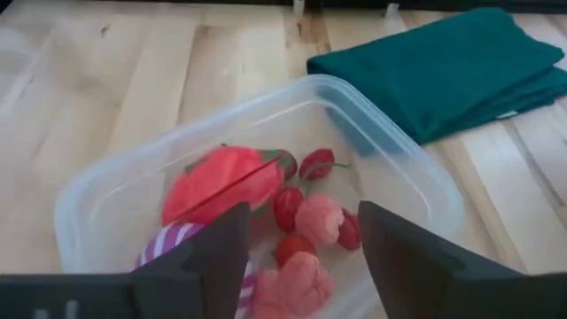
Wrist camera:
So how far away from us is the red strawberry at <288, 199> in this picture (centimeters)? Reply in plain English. Along the camera's viewing axis, the red strawberry at <288, 199> is 15.9 cm out.
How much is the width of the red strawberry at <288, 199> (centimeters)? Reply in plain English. The estimated width of the red strawberry at <288, 199> is 1.3 cm.
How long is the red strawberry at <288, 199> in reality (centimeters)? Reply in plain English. Lengthwise, the red strawberry at <288, 199> comes in at around 2.4 cm.
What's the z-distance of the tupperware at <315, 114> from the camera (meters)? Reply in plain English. From the viewpoint of this photo, the tupperware at <315, 114> is 0.239 m away.
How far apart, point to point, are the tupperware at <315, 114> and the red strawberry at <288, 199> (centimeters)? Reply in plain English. The real-world distance between the tupperware at <315, 114> and the red strawberry at <288, 199> is approximately 10.4 cm.
